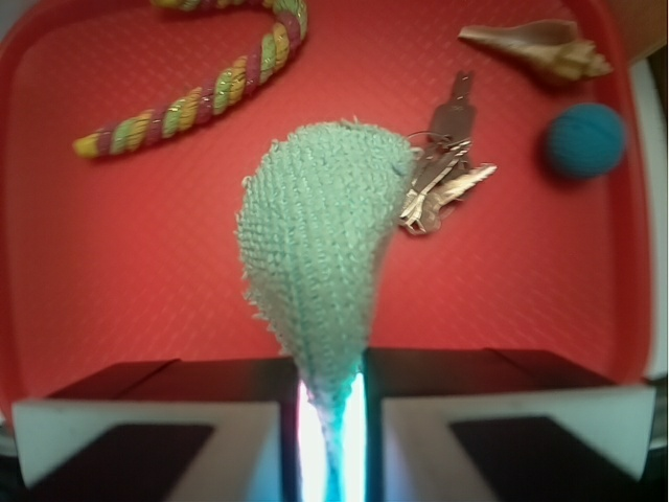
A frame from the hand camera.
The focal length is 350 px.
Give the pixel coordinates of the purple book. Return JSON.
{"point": null}

Give a pixel on a small dark blue knitted ball, and its distance along the optical axis in millimeters. Return JSON.
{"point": [583, 139], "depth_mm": 174}

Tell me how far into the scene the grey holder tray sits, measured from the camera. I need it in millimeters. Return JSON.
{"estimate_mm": null}

